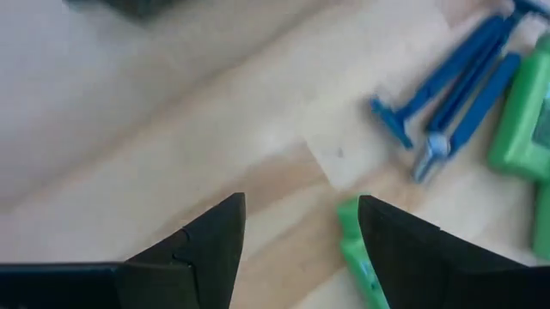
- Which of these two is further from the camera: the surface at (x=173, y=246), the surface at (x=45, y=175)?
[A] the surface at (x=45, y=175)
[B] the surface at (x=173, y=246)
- [A] the surface at (x=45, y=175)
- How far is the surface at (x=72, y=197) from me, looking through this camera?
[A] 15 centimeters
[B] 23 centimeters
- [A] 15 centimeters
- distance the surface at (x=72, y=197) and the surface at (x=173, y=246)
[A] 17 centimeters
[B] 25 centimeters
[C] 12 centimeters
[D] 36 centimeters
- [C] 12 centimeters
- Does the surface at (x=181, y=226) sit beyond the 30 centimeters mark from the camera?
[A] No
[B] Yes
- [A] No
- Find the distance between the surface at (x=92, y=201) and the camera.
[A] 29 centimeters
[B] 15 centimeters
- [B] 15 centimeters
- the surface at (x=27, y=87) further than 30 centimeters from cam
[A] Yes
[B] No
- [B] No
